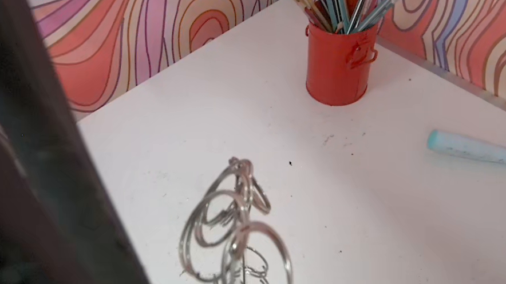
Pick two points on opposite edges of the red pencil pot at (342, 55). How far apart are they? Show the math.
Physical span ~ 10.4 cm
Opposite edges: (341, 105), (342, 34)
Span in the image = sqrt((342 - 341)**2 + (105 - 34)**2) = 71 px
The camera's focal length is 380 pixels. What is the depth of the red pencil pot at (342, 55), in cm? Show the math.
Depth = focal length * physical span / span in the image = 380 * 10.4 / 71 = 55.7 cm
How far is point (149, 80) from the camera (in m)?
0.676
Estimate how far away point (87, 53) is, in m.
0.642
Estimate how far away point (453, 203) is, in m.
0.456
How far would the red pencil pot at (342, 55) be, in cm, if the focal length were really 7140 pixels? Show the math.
Depth = focal length * physical span / span in the image = 7140 * 10.4 / 71 = 1045.9 cm
